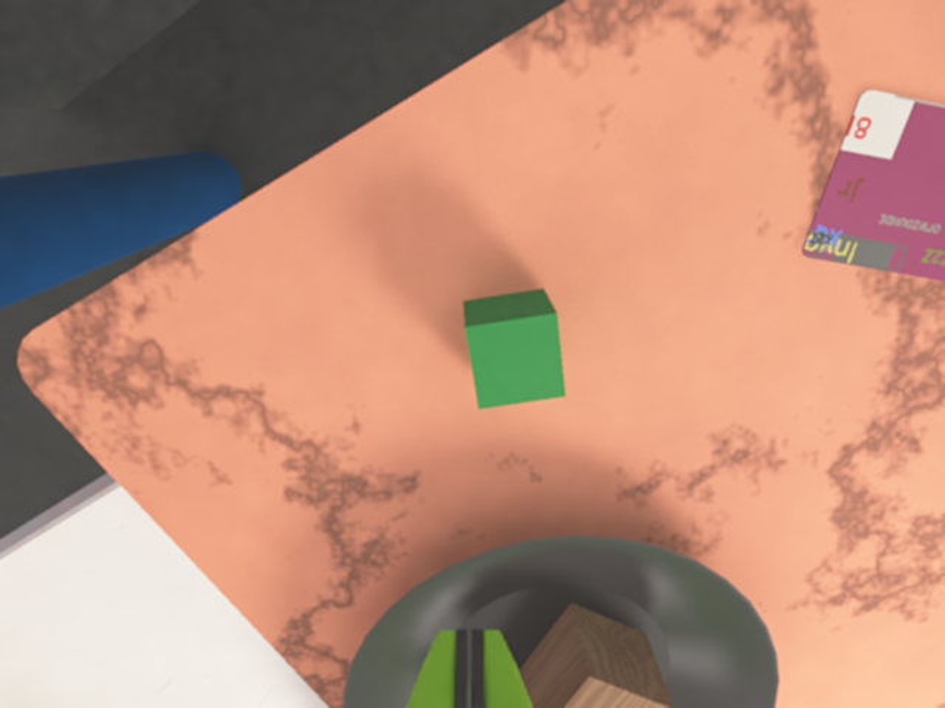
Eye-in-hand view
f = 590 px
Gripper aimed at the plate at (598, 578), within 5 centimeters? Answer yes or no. No
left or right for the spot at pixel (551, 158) Right, no doubt.
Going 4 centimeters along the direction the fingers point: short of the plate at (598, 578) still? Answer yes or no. Yes
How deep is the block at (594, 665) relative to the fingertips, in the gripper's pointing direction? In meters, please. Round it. 0.08 meters or so.
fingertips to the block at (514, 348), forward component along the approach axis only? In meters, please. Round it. 0.09 meters more.
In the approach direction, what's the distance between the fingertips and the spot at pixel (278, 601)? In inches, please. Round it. Roughly 4 inches.
